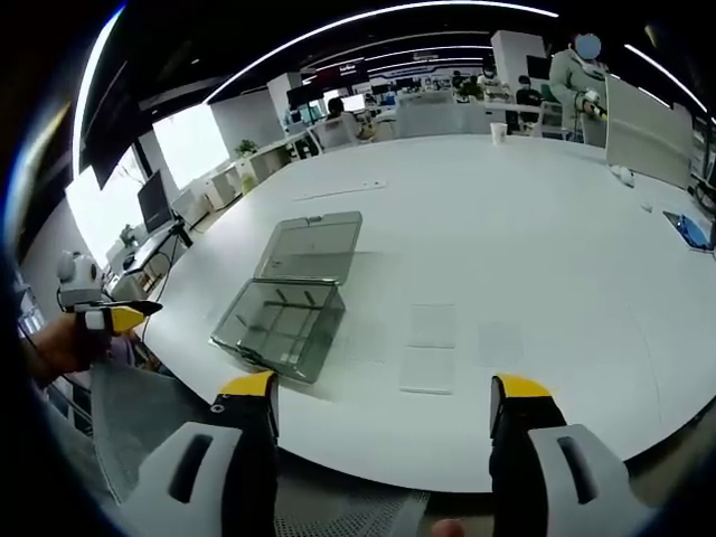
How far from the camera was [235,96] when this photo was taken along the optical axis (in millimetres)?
3578

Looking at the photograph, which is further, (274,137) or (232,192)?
(274,137)

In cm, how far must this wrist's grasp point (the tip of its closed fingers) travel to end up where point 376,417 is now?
10.6

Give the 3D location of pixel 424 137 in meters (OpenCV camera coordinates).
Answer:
(0.233, -0.659, 0.996)

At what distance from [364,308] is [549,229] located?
1.110 feet

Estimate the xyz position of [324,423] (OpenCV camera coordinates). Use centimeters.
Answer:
(-5.2, 15.1, 19.7)

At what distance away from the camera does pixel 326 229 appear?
1.166 feet

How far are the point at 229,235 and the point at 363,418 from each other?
2.242 ft

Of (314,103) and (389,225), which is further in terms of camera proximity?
(314,103)

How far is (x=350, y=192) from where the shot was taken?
60.5 centimetres

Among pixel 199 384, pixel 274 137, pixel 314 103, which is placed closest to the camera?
pixel 199 384

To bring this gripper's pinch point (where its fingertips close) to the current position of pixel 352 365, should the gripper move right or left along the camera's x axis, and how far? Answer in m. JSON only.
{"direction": "left", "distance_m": 0.037}

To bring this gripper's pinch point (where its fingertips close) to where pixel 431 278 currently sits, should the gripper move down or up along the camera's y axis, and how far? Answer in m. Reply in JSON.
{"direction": "up", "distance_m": 0.048}

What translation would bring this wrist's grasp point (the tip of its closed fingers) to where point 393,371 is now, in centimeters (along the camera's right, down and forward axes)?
(0.6, 4.7, 9.9)

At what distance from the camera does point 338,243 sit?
0.333 meters

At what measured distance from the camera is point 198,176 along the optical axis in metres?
3.345

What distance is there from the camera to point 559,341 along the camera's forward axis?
0.629 feet

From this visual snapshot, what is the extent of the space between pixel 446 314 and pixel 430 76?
505.7 cm

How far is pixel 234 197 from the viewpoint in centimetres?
385.9

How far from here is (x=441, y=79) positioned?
330.0cm

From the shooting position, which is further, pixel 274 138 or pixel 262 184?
pixel 274 138

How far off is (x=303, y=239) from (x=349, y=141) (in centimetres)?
204.7

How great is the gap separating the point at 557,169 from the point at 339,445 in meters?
0.812

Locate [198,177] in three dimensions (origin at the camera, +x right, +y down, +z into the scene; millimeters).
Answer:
(-3477, -1855, 3346)

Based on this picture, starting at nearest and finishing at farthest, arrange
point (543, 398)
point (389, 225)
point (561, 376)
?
point (543, 398), point (561, 376), point (389, 225)

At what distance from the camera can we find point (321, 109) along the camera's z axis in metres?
3.129

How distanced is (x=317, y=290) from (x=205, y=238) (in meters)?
0.713
